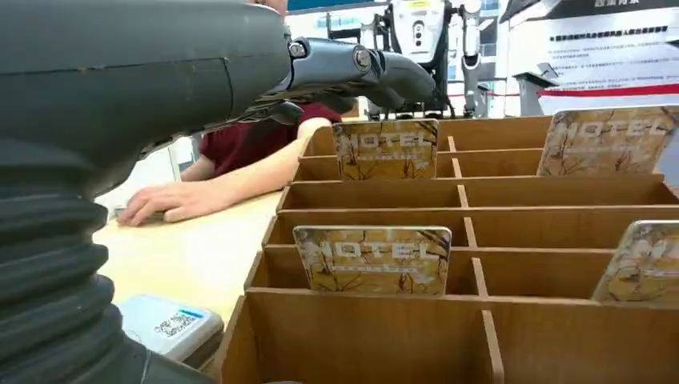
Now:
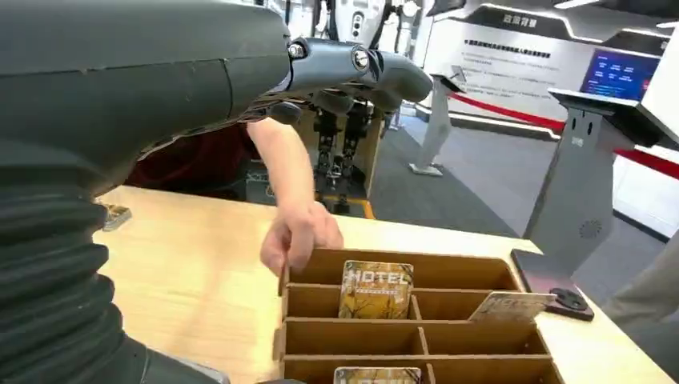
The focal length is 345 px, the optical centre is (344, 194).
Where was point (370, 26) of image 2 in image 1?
[432, 32]
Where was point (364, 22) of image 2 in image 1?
[426, 30]
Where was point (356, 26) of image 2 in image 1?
[418, 35]
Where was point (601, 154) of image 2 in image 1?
out of view
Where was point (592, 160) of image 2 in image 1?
out of view
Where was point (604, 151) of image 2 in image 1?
out of view
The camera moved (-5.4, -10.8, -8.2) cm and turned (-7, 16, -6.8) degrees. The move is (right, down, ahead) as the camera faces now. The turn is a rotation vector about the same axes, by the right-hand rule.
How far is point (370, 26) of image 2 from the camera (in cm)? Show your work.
Same point in image 1: (432, 32)
Lens distortion: small
Without the rotation = (432, 32) rotated by (7, -16, 6.8) degrees = (358, -9)
Shift in y = -9 - 26 = -35 px
Pixels from centre = -9 - 194 = -203 px
Depth = (focal length · move down - pixels from centre · move ahead) / shift = (345 · (-10.8) - (-203) · (-8.2)) / (-35) = (-3726 - 1664.6) / (-35) = -5390.6 / (-35) = 154.0 cm
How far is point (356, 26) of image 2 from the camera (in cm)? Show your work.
Same point in image 1: (418, 35)
Lens distortion: small
Without the rotation = (418, 35) rotated by (7, -16, 6.8) degrees = (344, -9)
Shift in y = -9 - 26 = -35 px
Pixels from centre = -9 - 194 = -203 px
Depth = (focal length · move down - pixels from centre · move ahead) / shift = (345 · (-10.8) - (-203) · (-8.2)) / (-35) = (-3726 - 1664.6) / (-35) = -5390.6 / (-35) = 154.0 cm
